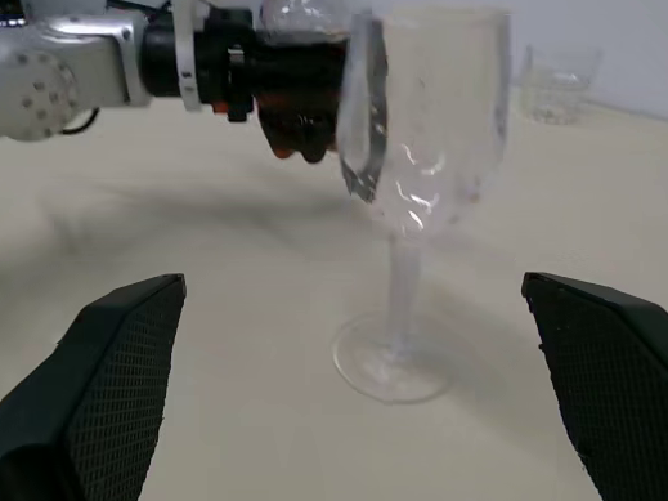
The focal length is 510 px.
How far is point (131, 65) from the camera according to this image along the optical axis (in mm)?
339

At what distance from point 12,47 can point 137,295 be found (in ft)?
1.019

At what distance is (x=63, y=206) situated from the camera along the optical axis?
422 millimetres

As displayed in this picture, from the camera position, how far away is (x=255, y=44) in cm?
33.3

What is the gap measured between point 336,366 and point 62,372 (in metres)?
0.227

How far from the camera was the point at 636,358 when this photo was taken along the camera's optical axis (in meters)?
0.073

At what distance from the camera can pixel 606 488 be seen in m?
0.079

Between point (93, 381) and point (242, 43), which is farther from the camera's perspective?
point (242, 43)

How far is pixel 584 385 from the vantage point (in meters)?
0.085

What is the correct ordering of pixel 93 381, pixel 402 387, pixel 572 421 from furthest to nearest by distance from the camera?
pixel 402 387
pixel 572 421
pixel 93 381

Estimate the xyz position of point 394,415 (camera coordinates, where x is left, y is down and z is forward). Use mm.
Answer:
(-30, 81, 257)

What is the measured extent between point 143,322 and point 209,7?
0.308 m

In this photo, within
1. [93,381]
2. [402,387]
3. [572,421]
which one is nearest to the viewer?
[93,381]

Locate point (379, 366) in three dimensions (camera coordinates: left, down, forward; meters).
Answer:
(-0.024, 0.063, 0.281)

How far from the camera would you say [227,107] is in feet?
1.164

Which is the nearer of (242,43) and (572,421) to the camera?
(572,421)

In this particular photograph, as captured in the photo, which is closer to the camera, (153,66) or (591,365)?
(591,365)

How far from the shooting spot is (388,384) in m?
0.271

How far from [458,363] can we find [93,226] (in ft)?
0.968

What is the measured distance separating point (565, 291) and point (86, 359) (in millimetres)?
76

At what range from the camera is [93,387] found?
0.062 meters

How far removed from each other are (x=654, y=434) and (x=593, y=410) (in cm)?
1.4

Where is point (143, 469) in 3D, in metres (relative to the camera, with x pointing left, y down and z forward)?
(0.029, 0.034, 0.077)
